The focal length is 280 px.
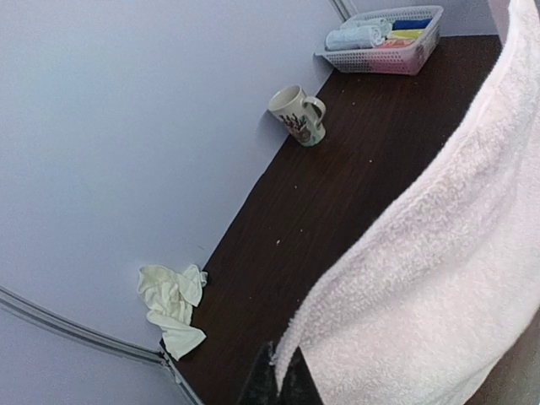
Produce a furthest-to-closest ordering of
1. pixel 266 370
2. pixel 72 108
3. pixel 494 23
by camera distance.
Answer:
pixel 494 23 > pixel 72 108 > pixel 266 370

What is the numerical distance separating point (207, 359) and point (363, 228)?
399 mm

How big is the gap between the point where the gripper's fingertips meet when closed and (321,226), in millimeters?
454

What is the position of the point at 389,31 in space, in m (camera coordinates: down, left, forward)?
(-0.513, -0.319, 0.659)

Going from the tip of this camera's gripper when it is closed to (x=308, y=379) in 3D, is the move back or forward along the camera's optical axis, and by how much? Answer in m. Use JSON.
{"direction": "back", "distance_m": 0.023}

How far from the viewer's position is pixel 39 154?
0.389 meters

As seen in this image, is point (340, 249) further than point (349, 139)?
No

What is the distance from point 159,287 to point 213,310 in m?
0.128

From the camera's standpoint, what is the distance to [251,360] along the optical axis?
0.457m

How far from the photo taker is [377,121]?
60.3 centimetres

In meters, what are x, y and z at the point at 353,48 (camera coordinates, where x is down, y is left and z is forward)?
(-0.458, -0.215, 0.693)

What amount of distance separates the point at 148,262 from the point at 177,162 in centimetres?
23.2

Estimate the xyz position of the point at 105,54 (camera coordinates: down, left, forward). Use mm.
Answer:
(-306, 336, 427)

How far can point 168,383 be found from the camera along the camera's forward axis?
0.552 m

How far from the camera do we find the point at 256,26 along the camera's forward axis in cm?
63.1

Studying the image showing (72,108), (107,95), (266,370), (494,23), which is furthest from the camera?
(494,23)

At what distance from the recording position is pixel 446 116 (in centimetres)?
49.6

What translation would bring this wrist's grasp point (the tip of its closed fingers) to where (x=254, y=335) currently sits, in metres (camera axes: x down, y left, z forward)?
(0.174, 0.044, 0.393)

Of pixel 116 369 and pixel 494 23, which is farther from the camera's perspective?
pixel 494 23

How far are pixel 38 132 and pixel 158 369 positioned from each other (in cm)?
59.3

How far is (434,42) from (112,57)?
77.8 cm

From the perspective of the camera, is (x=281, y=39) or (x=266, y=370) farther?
(x=281, y=39)

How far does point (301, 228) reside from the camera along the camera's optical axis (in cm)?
56.5

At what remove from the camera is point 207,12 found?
21.21 inches

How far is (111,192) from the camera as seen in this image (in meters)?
0.503

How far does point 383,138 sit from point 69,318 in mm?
782

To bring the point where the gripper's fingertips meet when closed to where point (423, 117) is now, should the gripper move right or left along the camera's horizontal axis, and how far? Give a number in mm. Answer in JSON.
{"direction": "right", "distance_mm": 309}
